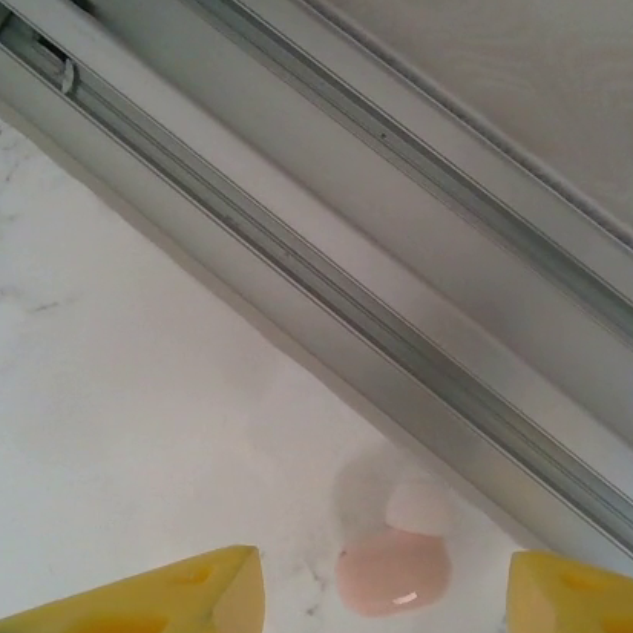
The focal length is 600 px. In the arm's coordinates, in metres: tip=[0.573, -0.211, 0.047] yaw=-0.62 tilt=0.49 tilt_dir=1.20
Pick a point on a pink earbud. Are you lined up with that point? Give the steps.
Pink earbud: at (385, 569)
Where the gripper would land: (406, 528)
Gap right in the picture ≈ -0.004 m
Gap up in the picture ≈ -0.008 m
Picture right, in the arm's axes = (cos(yaw), sin(yaw)) = (cos(-0.62), sin(-0.62)) = (0.814, -0.581)
Picture up, in the arm's axes = (-sin(yaw), cos(yaw)) = (0.581, 0.814)
Move = gap right × picture right + gap up × picture up = -0.004 × (0.814, -0.581) + (-0.008) × (0.581, 0.814) = (-0.008, -0.004) m
New position = tip + move = (0.573, -0.211) + (-0.008, -0.004) = (0.565, -0.215) m
Distance to move = √((-0.008)² + (-0.004)²) = 0.009 m
Lined up (within 0.02 m)? 0.009 < 0.02, so yes
